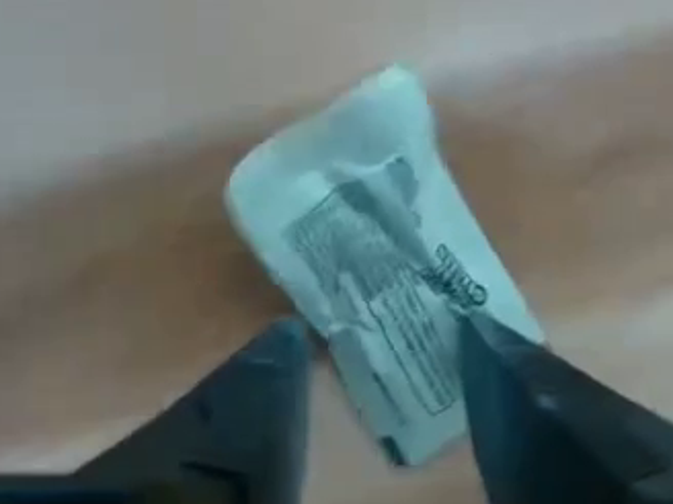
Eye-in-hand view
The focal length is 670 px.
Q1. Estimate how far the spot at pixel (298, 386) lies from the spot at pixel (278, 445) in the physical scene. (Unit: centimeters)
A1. About 1.2 centimeters

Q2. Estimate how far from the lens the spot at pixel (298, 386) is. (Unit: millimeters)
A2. About 87 millimeters

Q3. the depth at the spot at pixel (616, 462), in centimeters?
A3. About 6.3 centimeters

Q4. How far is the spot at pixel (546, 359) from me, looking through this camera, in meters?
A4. About 0.089 meters

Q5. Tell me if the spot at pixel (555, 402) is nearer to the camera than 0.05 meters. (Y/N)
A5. N

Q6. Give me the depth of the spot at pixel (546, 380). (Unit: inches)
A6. About 3.3 inches

